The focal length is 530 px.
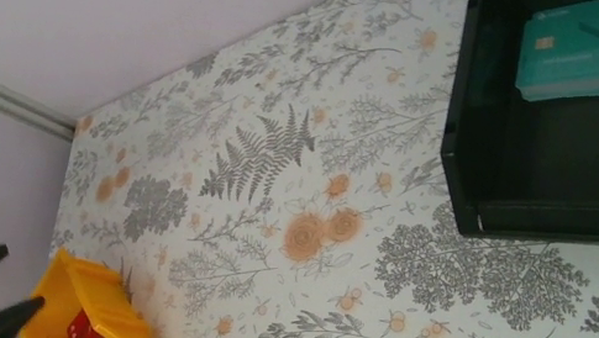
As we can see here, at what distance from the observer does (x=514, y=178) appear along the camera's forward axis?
398mm

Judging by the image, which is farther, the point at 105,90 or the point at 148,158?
the point at 105,90

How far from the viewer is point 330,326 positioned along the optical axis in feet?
1.438

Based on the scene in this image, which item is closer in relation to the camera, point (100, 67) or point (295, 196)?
point (295, 196)

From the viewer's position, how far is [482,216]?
361mm

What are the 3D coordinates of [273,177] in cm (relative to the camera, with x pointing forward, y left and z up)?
(53.9, 2.8, -0.9)

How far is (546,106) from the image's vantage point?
40.7cm

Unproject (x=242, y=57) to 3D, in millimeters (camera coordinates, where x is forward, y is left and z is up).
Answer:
(638, 69, 131)

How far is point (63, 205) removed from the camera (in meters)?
0.778

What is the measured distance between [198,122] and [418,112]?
284mm

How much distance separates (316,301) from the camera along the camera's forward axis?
1.491 feet

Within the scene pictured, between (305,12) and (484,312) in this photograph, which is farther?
(305,12)

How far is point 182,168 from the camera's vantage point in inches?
24.90

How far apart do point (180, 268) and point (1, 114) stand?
0.439 meters

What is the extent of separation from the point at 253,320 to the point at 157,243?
0.601ft

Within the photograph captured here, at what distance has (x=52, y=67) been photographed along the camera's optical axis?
0.722 m

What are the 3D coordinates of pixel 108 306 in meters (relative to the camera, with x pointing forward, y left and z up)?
(0.543, 0.208, -0.149)

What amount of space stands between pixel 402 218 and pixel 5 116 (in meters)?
0.652

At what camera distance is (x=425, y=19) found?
1.645 ft

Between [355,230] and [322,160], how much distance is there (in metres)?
0.081

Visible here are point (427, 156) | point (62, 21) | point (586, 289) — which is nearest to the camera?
point (586, 289)

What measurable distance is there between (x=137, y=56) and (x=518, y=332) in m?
0.552

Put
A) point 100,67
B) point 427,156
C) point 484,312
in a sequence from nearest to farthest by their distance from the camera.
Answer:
point 484,312 → point 427,156 → point 100,67
